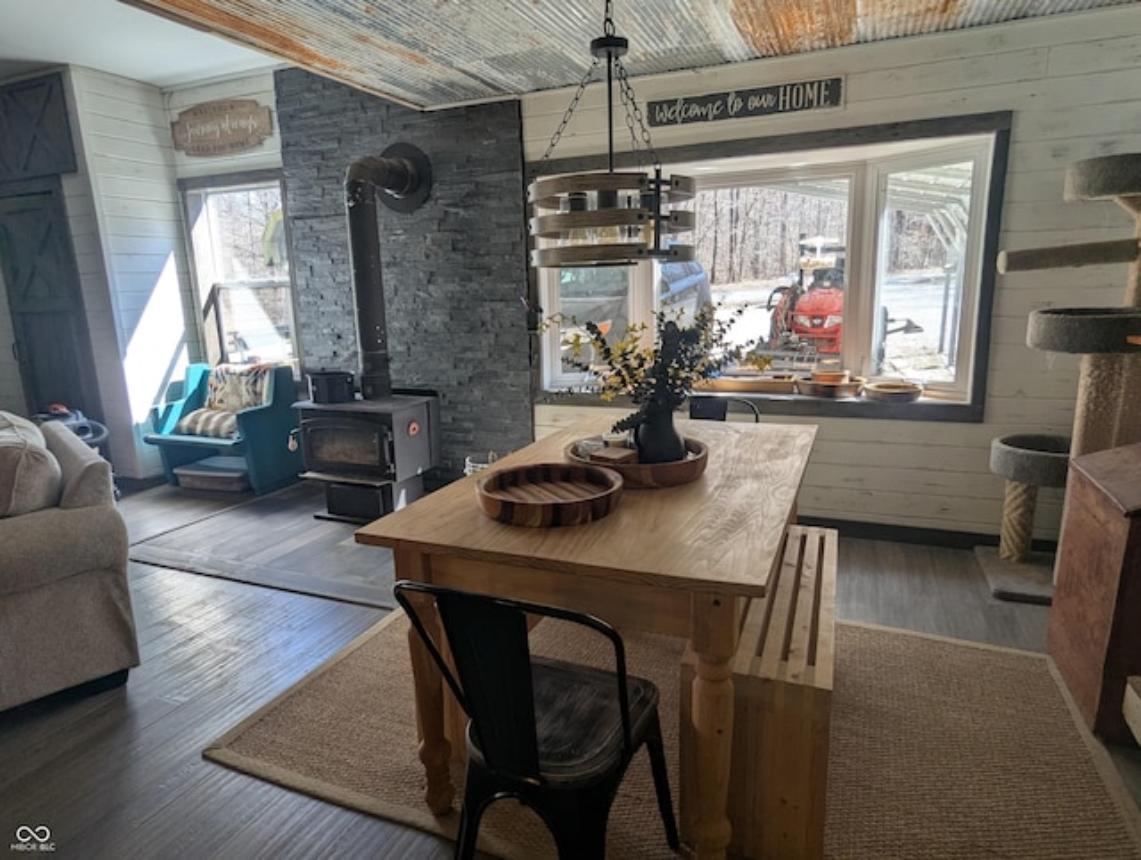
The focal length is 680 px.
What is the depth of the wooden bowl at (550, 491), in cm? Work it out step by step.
Edges: (477, 496), (622, 487)
Actual span ≈ 39.7 cm
Span in pixels = √((622 - 477)² + (496 - 487)²) = 145 px
Depth = focal length · actual span / span in pixels = 680 · 39.7 / 145 = 186.2 cm
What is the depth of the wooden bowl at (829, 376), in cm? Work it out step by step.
Edges: (810, 377), (849, 377)
Actual span ≈ 21.4 cm
Span in pixels = 849 - 810 = 39 px
Depth = focal length · actual span / span in pixels = 680 · 21.4 / 39 = 373.1 cm
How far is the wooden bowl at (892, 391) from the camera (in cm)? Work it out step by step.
Edges: (862, 390), (922, 391)
Actual span ≈ 31.6 cm
Span in pixels = √((922 - 862)² + (391 - 390)²) = 60 px
Depth = focal length · actual span / span in pixels = 680 · 31.6 / 60 = 358.1 cm
